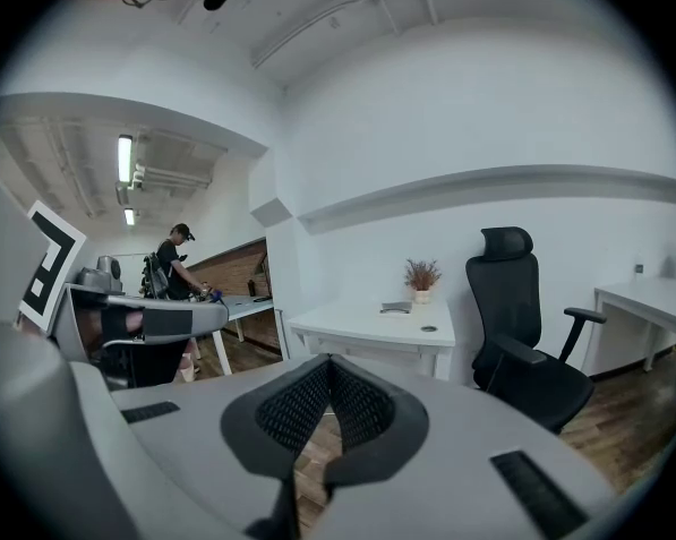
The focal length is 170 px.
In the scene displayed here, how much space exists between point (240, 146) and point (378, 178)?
122.4cm

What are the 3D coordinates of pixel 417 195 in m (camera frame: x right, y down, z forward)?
(0.535, -0.503, 1.042)

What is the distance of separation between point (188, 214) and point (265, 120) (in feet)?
12.204

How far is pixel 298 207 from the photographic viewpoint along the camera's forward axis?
1.376 metres

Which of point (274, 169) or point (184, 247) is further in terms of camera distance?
point (184, 247)

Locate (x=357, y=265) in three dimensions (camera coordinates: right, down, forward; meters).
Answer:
(0.149, -0.035, 1.318)

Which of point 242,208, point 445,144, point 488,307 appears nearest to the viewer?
point 488,307

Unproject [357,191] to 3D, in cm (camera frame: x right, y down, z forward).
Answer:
(13.2, -53.1, 109.8)

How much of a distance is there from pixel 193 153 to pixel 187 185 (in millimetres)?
745

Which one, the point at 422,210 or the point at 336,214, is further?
the point at 336,214

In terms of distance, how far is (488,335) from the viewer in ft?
2.139

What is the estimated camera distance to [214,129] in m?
0.904

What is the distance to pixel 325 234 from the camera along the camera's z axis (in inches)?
56.99

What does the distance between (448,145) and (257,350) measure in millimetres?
2946

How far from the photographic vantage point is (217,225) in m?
2.358

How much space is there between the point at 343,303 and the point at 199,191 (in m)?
3.911

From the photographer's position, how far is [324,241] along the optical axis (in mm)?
1462

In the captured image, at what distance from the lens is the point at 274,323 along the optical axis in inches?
79.46

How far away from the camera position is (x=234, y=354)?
2021 mm

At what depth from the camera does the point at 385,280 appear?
1.211m

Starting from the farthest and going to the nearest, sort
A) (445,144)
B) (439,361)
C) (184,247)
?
1. (184,247)
2. (445,144)
3. (439,361)

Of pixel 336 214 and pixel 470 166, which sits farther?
pixel 336 214

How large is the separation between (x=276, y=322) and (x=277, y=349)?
689 millimetres
